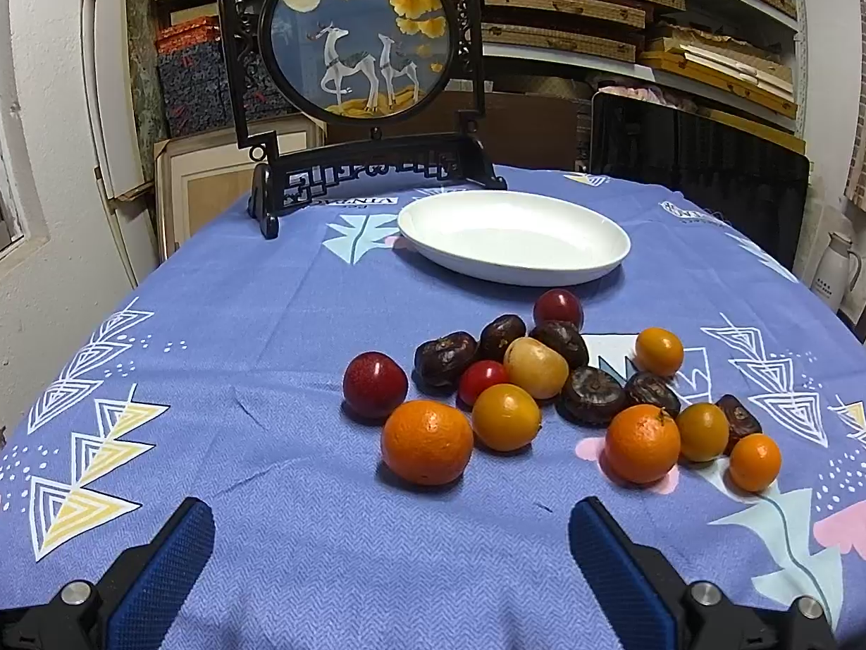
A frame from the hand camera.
Before grasping, the arm should get the smaller orange seen at (660, 352) into the image centre. Should the camera yaw left or right? -> right
A person stands in front of the camera, facing it. Which of their hands, left or right, is nearer to the smaller orange seen at (660, 352)? -> left
